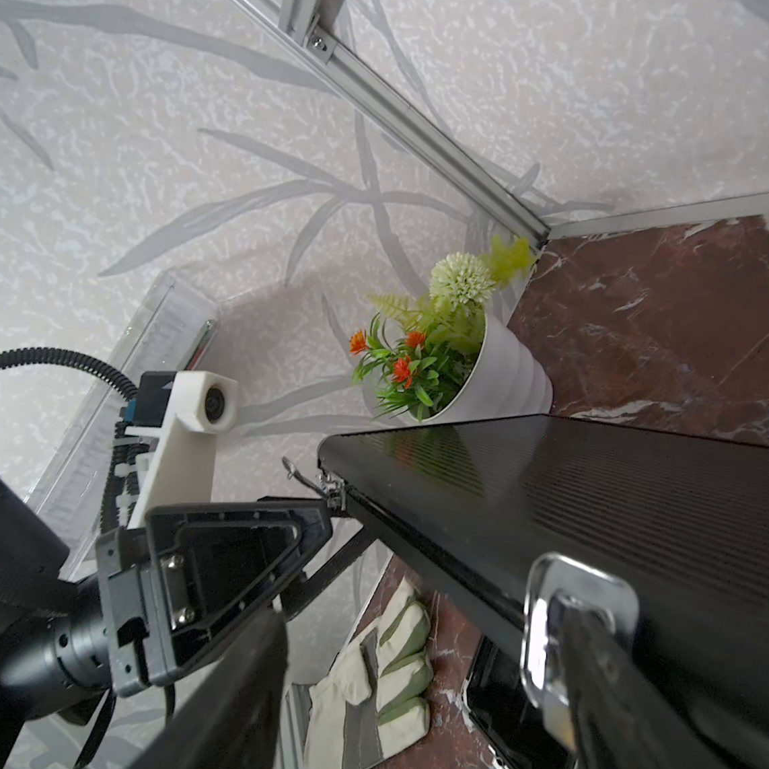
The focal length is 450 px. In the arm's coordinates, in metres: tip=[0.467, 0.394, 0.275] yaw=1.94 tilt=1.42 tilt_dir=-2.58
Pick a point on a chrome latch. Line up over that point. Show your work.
Chrome latch: pixel (566, 585)
Going straight down, the gripper lands at: (525, 667)
Error right in the picture ≈ 0.022 m
Error up in the picture ≈ 0.007 m
Picture right, in the arm's axes = (cos(yaw), sin(yaw)) = (cos(1.94), sin(1.94)) = (-0.361, 0.933)
Picture up, in the arm's axes = (-sin(yaw), cos(yaw)) = (-0.933, -0.361)
Move = error right · picture right + error up · picture up = 0.022 · (-0.361, 0.933) + 0.007 · (-0.933, -0.361) = (-0.014, 0.018) m
Target = tip + move = (0.467, 0.394) + (-0.014, 0.018) = (0.453, 0.412) m
Distance to move = √((-0.014)² + 0.018²) = 0.023 m
Lined up to begin with (within 0.02 m)? 0.023 ≥ 0.02, so no
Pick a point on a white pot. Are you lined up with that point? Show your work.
White pot: pixel (508, 387)
Going straight down, the gripper lands at: (525, 667)
Error right in the picture ≈ -0.100 m
Error up in the picture ≈ 0.280 m
Picture right, in the arm's axes = (cos(yaw), sin(yaw)) = (cos(1.94), sin(1.94)) = (-0.361, 0.933)
Picture up, in the arm's axes = (-sin(yaw), cos(yaw)) = (-0.933, -0.361)
Move = error right · picture right + error up · picture up = -0.100 · (-0.361, 0.933) + 0.280 · (-0.933, -0.361) = (-0.225, -0.194) m
Target = tip + move = (0.467, 0.394) + (-0.225, -0.194) = (0.242, 0.200) m
Distance to move = √((-0.225)² + (-0.194)²) = 0.297 m
Lined up (within 0.02 m)? 0.297 ≥ 0.02, so no
